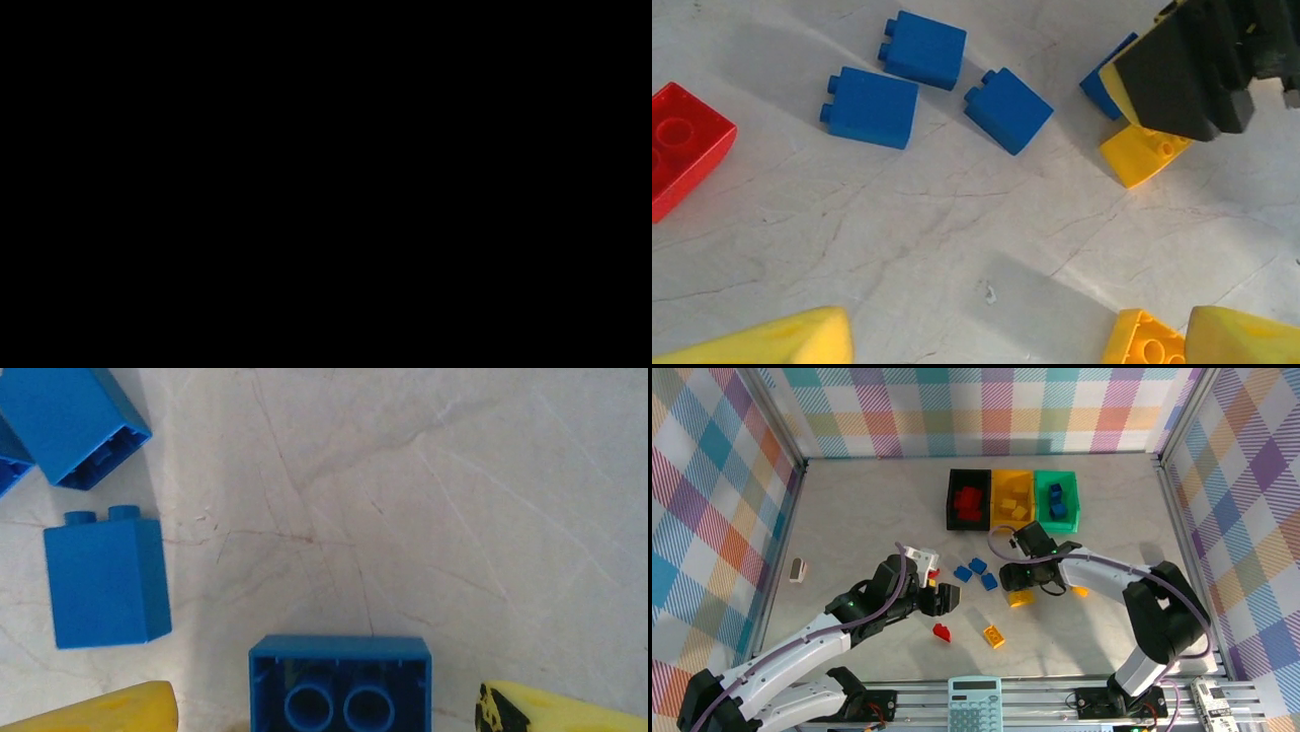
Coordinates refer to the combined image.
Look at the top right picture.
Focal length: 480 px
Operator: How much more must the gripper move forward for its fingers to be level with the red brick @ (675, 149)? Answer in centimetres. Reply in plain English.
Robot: Along the tool axis, the red brick @ (675, 149) sits beyond the tool tip by 10.3 centimetres.
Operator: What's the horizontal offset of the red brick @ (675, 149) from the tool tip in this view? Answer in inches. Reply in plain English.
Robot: Centering the tool tip on the red brick @ (675, 149) calls for a sideways translation of 5.4 inches to the left.
